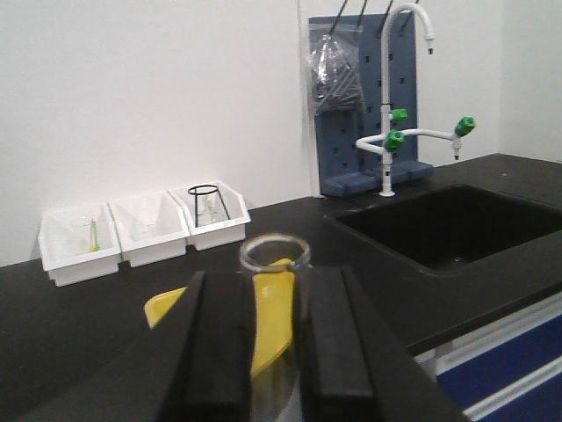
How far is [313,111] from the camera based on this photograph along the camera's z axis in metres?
1.35

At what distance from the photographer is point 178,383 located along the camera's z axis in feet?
0.24

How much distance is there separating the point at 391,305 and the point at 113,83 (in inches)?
32.99

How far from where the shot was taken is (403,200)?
4.300 feet

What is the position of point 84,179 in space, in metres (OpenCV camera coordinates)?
(-0.481, -0.033, 1.120)

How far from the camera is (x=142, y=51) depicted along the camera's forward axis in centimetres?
110.9

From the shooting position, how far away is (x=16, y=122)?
102.6 centimetres

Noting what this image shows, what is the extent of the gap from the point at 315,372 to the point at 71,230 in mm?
1167

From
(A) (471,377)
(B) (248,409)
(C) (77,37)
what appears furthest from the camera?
(C) (77,37)

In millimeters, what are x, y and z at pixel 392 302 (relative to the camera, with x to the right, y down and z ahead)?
(219, 200, 787)

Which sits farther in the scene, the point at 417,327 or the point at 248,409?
the point at 417,327

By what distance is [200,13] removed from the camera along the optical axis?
1150 mm

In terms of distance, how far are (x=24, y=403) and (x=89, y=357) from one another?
110 millimetres

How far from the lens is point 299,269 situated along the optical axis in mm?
117

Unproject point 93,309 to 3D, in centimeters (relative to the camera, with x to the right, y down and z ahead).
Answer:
(-34.6, 22.8, 84.7)

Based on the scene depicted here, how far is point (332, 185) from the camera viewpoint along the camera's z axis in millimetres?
1358

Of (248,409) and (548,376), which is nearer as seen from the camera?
(248,409)

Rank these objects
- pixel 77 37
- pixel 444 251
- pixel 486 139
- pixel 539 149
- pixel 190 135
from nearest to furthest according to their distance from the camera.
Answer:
pixel 77 37 < pixel 190 135 < pixel 444 251 < pixel 539 149 < pixel 486 139

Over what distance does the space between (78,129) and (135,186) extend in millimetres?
203

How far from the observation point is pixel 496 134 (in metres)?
1.74

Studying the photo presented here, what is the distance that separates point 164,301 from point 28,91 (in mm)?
615

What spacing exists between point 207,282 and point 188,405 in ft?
0.12

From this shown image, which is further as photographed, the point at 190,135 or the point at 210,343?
the point at 190,135
